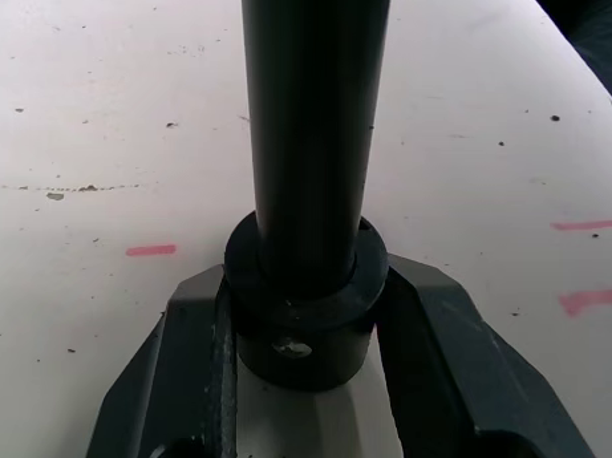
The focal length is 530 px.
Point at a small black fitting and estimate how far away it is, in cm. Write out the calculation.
Location: (307, 345)
Edges: (233, 299), (372, 307)
Size in pixels = sqrt((372 - 233)**2 + (307 - 299)**2) = 139 px
True size ~ 2.1 cm
Depth = focal length * true size / size in pixels = 530 * 2.1 / 139 = 8.0 cm
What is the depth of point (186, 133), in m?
0.149
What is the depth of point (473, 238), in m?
0.124
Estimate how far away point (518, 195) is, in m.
0.133
